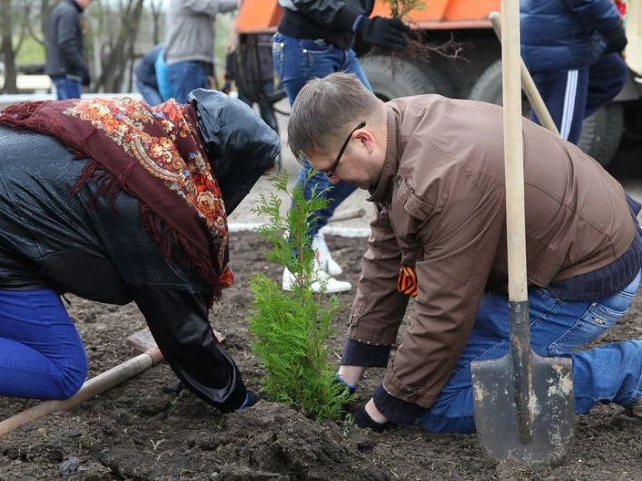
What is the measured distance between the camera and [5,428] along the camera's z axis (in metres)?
2.65

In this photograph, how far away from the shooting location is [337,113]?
234 cm

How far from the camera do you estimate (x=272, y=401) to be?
114 inches

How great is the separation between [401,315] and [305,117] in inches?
35.6

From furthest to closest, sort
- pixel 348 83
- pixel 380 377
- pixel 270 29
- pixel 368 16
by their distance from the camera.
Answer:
pixel 270 29, pixel 368 16, pixel 380 377, pixel 348 83

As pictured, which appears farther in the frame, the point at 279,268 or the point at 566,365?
the point at 279,268

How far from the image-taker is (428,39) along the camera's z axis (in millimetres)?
7940

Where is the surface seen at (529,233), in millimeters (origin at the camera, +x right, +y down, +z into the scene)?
(591, -19, 2489)

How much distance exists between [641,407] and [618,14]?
7.99ft

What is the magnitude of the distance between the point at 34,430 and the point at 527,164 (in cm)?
165

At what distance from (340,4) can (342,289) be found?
1370 millimetres

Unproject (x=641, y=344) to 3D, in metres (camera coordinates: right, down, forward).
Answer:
(0.99, 0.32, 2.72)

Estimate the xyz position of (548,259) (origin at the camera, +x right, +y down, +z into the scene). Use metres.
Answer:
(0.66, 0.05, 2.53)

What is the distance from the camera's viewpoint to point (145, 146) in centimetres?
248

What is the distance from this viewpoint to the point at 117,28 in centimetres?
2478

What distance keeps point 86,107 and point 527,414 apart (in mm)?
1539

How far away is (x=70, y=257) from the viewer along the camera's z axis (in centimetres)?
258

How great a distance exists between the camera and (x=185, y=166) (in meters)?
2.52

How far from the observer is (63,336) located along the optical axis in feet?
8.97

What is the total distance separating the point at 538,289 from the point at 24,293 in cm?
155

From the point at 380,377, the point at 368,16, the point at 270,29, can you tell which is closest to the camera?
the point at 380,377

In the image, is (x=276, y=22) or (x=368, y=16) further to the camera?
(x=276, y=22)
